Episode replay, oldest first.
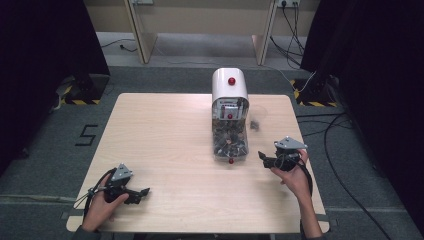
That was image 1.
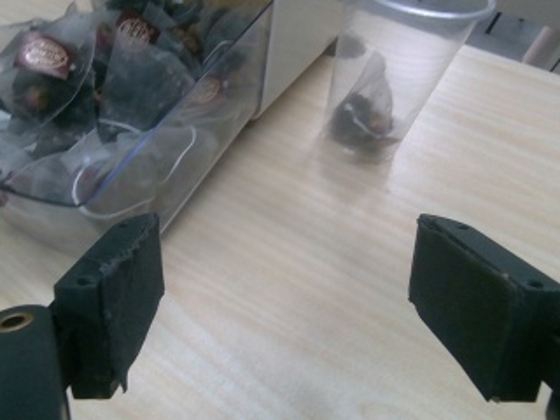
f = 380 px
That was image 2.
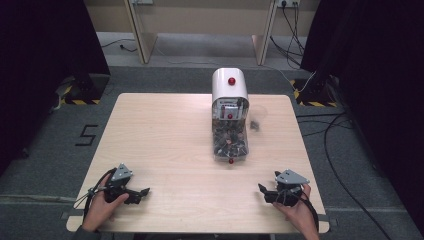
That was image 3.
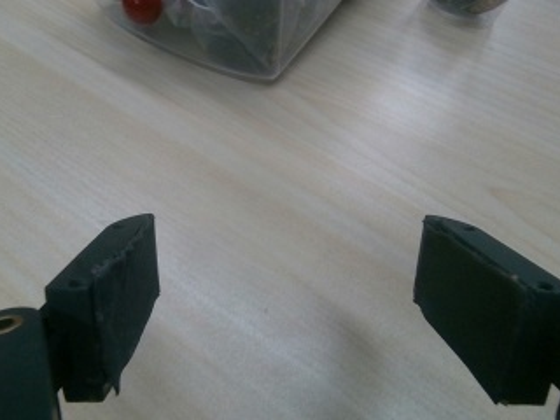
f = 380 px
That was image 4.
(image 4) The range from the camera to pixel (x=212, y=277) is 13.2cm.
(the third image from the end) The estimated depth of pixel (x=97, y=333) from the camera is 6.5cm.
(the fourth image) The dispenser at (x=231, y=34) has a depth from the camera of 16.8cm.
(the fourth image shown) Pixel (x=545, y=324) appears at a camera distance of 6.7cm.
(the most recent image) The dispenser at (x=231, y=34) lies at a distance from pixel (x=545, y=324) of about 15.5cm.
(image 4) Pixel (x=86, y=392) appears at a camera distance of 6.5cm.
